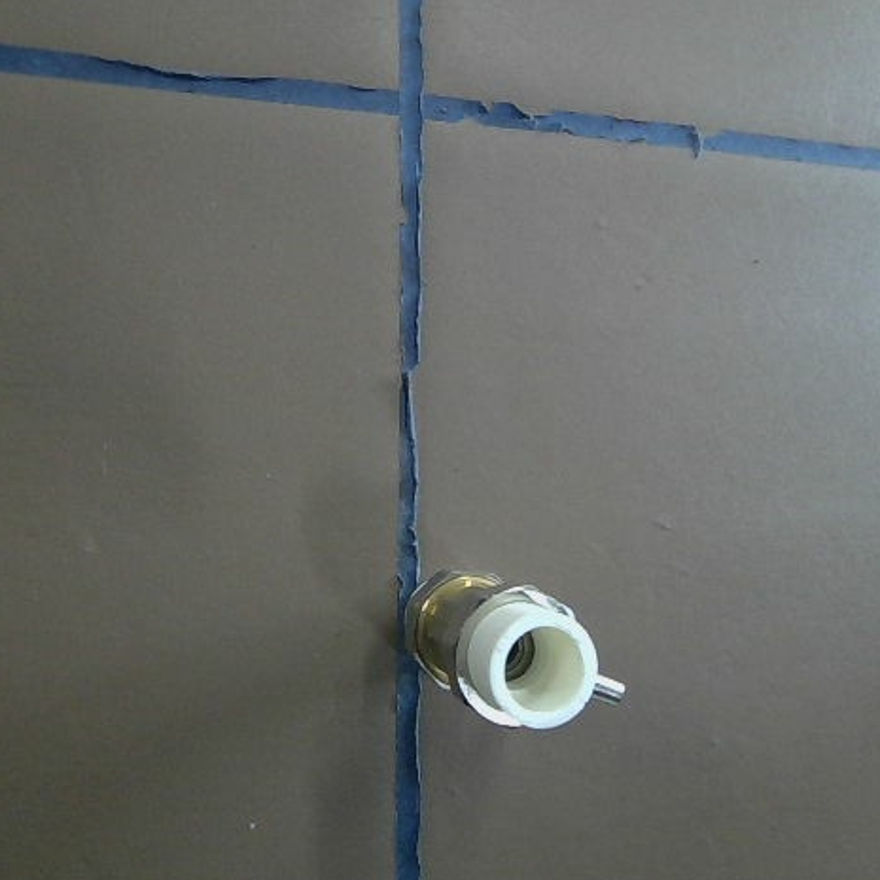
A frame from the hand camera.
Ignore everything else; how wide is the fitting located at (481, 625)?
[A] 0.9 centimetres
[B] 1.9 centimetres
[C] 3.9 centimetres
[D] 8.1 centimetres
[C]
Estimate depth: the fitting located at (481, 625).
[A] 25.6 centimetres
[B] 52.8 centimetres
[A]
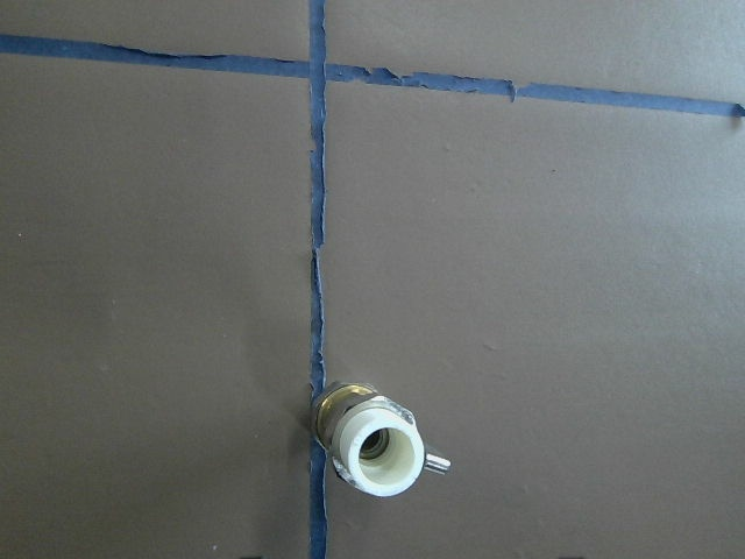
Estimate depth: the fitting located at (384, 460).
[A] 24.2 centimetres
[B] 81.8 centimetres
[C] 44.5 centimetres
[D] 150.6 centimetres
[A]
